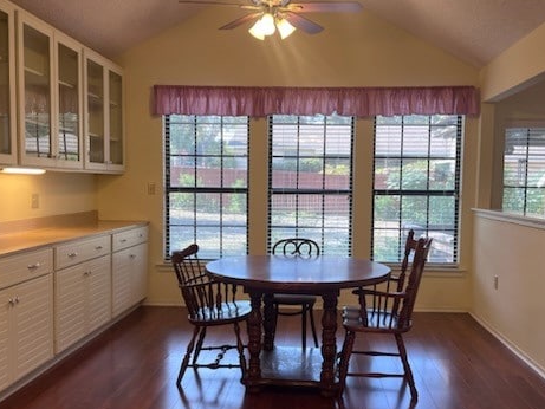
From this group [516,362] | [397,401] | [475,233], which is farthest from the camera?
[475,233]

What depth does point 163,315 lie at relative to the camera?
4763 millimetres

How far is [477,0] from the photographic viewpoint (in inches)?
138

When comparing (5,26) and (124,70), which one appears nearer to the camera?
(5,26)

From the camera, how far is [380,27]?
4.86 m

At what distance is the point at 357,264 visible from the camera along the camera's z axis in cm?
338

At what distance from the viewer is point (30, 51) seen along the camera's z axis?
3446 millimetres

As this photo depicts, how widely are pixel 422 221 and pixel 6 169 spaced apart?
11.8 ft

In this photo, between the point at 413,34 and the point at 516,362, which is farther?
the point at 413,34

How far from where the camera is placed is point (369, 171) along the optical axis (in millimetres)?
4989

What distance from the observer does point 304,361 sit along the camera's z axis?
323 centimetres

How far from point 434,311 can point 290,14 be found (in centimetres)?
314

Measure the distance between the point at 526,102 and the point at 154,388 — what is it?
159 inches

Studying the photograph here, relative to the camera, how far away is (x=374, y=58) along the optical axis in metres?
4.86

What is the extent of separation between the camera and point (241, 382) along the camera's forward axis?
3042mm

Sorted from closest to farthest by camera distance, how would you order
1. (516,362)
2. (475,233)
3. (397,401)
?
(397,401) < (516,362) < (475,233)

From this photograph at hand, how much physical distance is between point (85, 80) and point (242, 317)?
2353mm

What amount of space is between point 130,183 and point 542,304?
12.2ft

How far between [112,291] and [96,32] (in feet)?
7.01

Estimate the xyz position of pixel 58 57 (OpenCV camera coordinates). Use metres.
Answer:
(-1.51, -1.04, 3.75)

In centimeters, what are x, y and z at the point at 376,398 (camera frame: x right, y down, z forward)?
(59, 110, 290)

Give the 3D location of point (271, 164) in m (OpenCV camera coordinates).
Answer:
(-0.01, -0.39, 5.08)

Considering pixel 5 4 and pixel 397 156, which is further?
pixel 397 156
